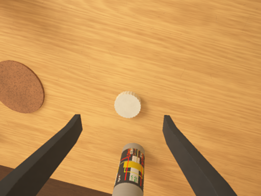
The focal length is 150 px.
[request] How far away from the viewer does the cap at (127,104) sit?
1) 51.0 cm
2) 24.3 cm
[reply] 2)
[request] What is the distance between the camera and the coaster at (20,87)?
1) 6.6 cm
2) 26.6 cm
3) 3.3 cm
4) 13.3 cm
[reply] 2)
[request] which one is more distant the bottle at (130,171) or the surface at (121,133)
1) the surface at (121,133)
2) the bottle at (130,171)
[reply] 1)
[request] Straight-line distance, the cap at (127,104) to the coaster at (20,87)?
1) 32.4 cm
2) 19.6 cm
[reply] 2)
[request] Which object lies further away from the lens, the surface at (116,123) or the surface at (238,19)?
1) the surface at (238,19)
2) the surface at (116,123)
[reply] 2)
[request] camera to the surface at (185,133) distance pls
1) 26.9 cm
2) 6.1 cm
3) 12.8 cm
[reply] 1)
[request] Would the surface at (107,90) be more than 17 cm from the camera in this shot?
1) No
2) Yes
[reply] 2)
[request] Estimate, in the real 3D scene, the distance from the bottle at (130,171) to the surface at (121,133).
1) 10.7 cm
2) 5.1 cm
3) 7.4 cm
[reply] 3)
